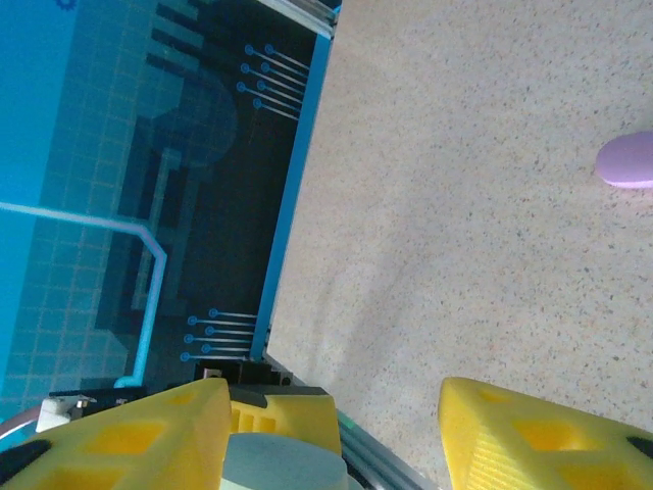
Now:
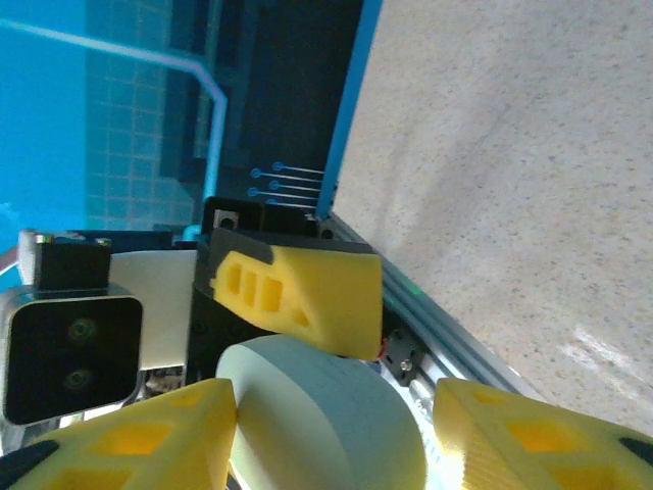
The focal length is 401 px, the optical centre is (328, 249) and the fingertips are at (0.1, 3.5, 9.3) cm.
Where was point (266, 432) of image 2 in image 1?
out of view
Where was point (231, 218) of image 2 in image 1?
[216, 375]
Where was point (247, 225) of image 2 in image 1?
[231, 379]
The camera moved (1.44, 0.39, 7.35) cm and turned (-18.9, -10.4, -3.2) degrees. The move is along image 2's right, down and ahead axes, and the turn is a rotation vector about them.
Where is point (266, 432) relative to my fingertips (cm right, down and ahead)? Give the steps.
Match in image 1: out of view, so can't triangulate
Depth by eye ~ 8.4 cm
Right of the camera = (x - centre x) * depth / focal length = (266 - 328) * 8.4 / 401 = -1.3 cm
Down from the camera = (y - centre y) * depth / focal length = (432 - 249) * 8.4 / 401 = 3.8 cm
From the fingertips = (right, down, depth) - fingertips = (-1.3, 3.8, 8.4) - (0.1, 3.5, 9.3) = (-1.4, 0.3, -0.9) cm
Between the fingers? yes
